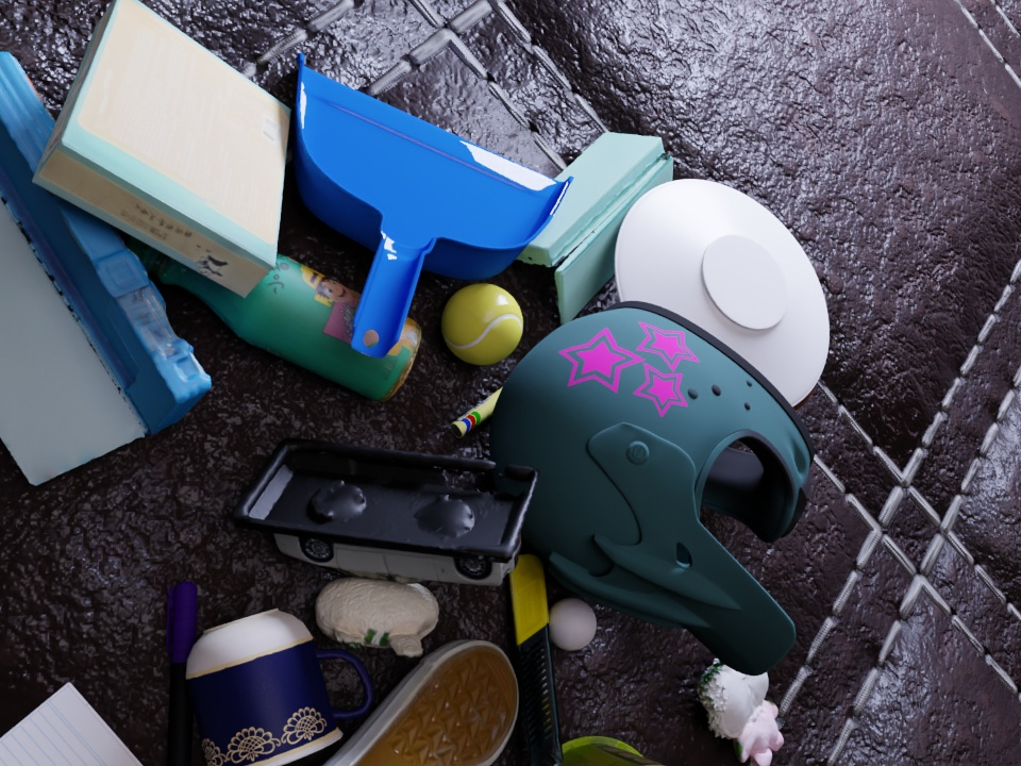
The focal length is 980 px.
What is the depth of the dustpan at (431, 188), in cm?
73.6
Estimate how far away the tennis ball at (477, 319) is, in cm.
78.0
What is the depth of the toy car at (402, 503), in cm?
66.7
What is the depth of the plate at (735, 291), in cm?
85.3
